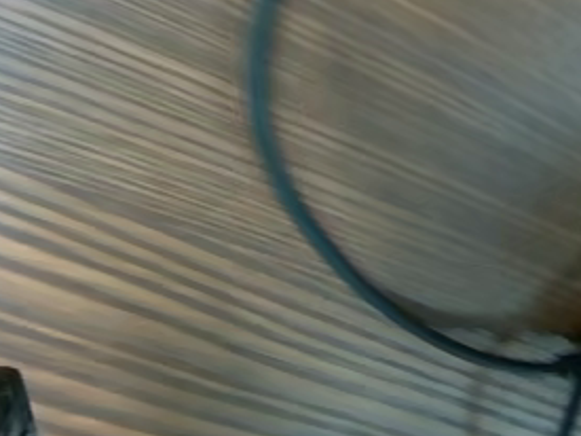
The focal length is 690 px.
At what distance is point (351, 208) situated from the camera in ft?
0.565

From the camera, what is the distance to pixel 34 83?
5.92 inches

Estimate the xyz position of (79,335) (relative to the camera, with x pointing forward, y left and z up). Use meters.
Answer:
(0.175, 0.051, -0.028)

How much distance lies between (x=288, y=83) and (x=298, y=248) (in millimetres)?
42

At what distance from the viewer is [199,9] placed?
0.488 ft

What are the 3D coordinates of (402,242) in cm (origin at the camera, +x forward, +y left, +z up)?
(17.8, -3.0, -0.6)

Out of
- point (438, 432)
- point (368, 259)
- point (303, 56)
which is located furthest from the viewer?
point (438, 432)

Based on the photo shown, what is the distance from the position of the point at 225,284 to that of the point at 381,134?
54mm

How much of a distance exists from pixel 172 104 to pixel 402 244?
6.8cm

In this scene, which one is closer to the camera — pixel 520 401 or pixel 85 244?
pixel 85 244

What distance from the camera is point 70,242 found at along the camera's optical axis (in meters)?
0.165

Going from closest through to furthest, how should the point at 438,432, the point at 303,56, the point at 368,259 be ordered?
the point at 303,56 → the point at 368,259 → the point at 438,432

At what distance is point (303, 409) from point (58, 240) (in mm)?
80

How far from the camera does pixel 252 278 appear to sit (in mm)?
176

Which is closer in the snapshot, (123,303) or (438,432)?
(123,303)

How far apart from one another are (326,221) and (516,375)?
80mm

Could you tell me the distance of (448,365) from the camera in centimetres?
19.6

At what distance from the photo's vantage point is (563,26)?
0.161 meters

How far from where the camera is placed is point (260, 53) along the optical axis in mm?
154

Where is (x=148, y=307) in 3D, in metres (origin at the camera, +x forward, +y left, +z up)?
(0.175, 0.034, -0.022)

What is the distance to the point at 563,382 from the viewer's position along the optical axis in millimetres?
205

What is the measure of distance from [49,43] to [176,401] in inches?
3.75

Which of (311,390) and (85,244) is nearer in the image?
(85,244)
